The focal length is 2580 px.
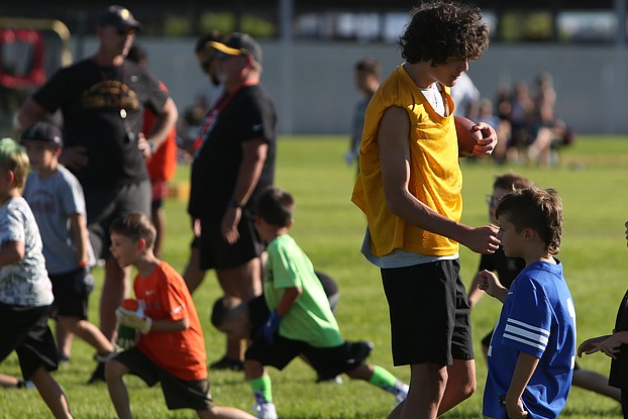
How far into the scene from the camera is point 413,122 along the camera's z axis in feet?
31.5

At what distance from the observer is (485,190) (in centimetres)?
4333

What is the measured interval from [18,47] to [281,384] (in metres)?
29.3

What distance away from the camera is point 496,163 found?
59379 millimetres

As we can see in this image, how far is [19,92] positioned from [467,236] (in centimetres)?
3624

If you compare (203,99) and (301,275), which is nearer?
(301,275)

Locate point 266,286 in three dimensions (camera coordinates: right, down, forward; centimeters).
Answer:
(-27, 43, 1460)

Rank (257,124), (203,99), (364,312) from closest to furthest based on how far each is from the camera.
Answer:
(257,124), (364,312), (203,99)

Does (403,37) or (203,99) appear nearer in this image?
(403,37)

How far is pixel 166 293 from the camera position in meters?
13.6

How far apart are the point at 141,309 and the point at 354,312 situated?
7.65m

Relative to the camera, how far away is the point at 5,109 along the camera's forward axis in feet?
147

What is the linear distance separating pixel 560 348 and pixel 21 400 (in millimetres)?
6155

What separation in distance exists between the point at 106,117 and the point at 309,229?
48.9 ft

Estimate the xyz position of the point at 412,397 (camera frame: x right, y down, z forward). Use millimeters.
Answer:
(375, 716, 9821)

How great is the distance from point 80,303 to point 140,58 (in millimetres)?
4840

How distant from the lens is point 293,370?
1765 cm

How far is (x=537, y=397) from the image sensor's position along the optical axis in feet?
31.3

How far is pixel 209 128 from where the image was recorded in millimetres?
16540

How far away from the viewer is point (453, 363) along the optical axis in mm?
10236

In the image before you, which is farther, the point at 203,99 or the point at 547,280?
the point at 203,99

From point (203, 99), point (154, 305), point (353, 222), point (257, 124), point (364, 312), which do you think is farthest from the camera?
point (203, 99)

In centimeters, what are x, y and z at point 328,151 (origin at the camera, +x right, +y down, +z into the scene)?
(40, -159, 7110)
